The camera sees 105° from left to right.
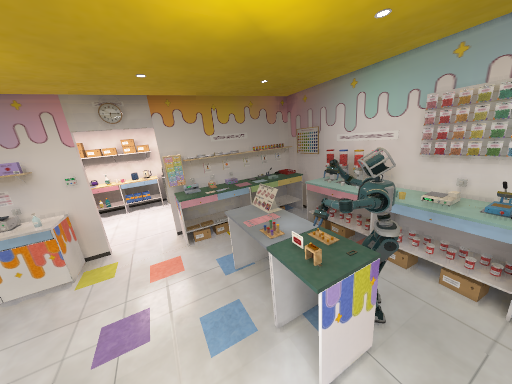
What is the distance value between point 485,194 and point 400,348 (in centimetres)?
180.1

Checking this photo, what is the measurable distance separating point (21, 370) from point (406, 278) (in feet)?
12.541

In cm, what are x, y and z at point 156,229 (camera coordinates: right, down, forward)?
(-216.5, 81.6, 425.9)

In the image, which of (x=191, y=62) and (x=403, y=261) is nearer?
(x=191, y=62)

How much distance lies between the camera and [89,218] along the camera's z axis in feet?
10.366

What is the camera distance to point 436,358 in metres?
1.475

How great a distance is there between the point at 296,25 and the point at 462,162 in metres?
2.254

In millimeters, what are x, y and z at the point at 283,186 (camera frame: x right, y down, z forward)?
(681, -136, 4845)

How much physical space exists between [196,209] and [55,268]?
209.1cm

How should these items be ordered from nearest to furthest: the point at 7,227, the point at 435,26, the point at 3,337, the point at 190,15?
the point at 190,15, the point at 435,26, the point at 3,337, the point at 7,227

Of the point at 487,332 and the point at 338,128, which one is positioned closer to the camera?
the point at 487,332

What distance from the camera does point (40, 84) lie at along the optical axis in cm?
229.1

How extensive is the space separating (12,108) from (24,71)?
3.657ft

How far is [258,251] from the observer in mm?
2823

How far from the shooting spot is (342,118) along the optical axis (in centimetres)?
330.7

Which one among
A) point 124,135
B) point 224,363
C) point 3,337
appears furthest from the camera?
point 124,135

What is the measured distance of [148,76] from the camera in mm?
2369

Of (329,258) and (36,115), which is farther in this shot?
(36,115)

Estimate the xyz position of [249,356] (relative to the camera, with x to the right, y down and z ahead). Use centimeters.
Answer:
(-5.3, 135.3, 161.0)

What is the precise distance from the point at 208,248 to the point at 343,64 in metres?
3.380

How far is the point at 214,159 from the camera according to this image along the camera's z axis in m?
3.931

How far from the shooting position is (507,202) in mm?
1918

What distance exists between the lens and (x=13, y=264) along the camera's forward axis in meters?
2.408
